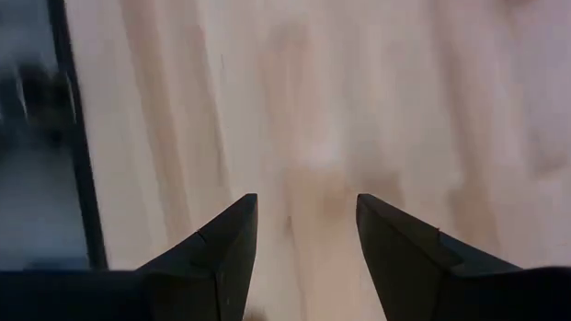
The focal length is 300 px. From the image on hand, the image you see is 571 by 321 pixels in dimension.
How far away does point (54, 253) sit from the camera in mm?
301

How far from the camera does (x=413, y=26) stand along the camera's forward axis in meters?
0.219

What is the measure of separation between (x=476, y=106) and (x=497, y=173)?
4.9 centimetres

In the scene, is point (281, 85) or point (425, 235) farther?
point (281, 85)

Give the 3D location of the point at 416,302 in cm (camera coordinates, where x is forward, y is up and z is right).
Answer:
(7.4, -3.5, 3.3)

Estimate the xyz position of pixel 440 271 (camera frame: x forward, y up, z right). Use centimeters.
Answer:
(6.4, -2.4, 3.3)

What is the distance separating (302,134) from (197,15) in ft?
0.467

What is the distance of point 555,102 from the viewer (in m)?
0.198

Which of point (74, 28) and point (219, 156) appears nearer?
point (219, 156)

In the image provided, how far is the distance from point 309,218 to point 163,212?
0.133 meters

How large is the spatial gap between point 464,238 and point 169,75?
0.894 ft

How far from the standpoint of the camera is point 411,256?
0.075 m

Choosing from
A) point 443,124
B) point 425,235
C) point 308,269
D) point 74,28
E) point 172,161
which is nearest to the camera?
point 425,235

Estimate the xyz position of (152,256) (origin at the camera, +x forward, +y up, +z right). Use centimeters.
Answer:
(27.4, -8.8, -12.2)

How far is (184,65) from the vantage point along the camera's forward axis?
0.265 metres

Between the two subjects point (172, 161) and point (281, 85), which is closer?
point (281, 85)

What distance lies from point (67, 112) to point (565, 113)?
16.41 inches

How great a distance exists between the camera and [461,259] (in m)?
0.063

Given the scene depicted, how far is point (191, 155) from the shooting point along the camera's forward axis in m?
0.264

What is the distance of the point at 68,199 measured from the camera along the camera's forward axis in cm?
29.7

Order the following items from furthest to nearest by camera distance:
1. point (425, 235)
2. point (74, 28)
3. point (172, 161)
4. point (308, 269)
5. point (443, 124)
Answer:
point (74, 28), point (172, 161), point (308, 269), point (443, 124), point (425, 235)

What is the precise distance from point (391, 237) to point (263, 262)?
180 mm

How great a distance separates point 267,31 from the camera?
24.7 cm
